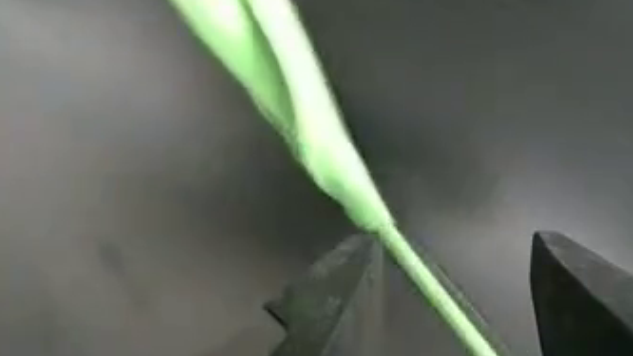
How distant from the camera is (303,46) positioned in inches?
5.99

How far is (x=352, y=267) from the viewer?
0.088 m

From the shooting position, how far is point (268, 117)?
0.156 meters

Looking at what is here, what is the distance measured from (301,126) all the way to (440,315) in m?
0.064

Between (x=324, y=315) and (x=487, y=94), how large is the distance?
0.335ft

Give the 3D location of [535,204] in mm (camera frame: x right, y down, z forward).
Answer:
(60, 7, 163)

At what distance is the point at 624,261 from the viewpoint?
166mm

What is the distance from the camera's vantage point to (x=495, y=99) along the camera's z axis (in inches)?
6.20

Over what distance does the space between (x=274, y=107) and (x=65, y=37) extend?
50 mm

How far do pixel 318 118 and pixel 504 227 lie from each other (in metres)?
0.059

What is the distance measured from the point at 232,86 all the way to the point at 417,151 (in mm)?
49

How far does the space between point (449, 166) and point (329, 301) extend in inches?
3.59

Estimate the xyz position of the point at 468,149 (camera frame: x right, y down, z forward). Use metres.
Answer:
(0.041, -0.008, 0.159)

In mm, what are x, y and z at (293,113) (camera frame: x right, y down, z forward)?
(-5, -16, 154)

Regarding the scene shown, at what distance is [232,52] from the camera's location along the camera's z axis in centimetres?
15.1

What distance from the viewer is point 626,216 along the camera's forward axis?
164 millimetres

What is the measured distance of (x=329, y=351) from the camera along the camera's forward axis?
2.58 inches

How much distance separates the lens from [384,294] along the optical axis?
0.539 ft
